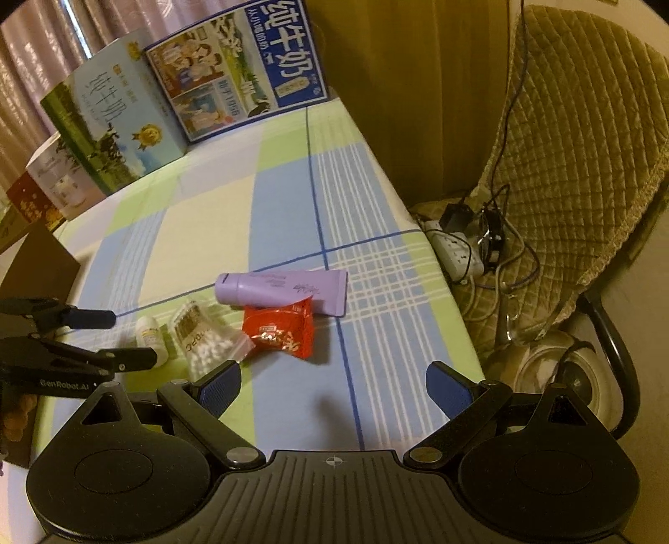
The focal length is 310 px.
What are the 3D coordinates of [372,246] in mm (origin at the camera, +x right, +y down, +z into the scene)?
(36, -39, 280)

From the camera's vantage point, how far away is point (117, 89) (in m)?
0.34

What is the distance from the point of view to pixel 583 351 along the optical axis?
0.31 m

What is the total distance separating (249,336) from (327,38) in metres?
0.57

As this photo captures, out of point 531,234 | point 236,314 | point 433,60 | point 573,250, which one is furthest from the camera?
point 531,234

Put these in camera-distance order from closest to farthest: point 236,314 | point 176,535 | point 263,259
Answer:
point 176,535
point 236,314
point 263,259

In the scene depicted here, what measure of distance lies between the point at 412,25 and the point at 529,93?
27.2 cm

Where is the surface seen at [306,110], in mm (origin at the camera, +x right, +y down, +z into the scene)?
(-45, -305, 475)

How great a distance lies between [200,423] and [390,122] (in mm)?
723

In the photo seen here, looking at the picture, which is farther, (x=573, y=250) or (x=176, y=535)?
(x=573, y=250)

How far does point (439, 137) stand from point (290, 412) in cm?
72.8

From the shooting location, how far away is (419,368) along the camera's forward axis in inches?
8.27

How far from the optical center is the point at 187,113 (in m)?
0.46

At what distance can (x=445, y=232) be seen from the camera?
61.5 centimetres

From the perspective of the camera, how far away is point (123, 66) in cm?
31.7

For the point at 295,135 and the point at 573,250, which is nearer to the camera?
the point at 295,135

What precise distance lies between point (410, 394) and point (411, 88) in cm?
64.3

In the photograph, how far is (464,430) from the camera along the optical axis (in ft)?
0.21

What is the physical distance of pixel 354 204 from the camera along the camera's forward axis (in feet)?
1.03

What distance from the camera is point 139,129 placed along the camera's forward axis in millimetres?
420

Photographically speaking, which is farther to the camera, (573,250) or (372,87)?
(372,87)

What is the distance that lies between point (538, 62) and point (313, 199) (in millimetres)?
530

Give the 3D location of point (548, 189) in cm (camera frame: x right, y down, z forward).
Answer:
(43.7, -20.2, 50.5)
